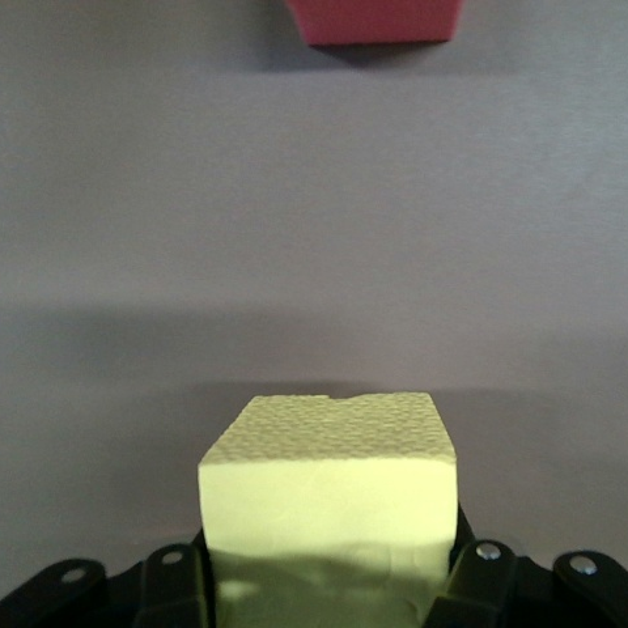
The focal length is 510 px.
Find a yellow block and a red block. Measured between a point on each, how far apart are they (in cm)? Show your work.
Yellow block: pixel (331, 505), depth: about 11.2 cm
Red block: pixel (373, 20), depth: about 18.2 cm
Gap in the image plane: about 14.9 cm
Depth gap = 18.2 - 11.2 = 7.0 cm
Straight-line distance = sqrt(gap in the image plane^2 + depth gap^2) = sqrt(14.9^2 + 7.0^2) = 16.5 cm
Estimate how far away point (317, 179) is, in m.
0.216
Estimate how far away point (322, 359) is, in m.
0.227
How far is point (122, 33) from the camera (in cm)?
21.0
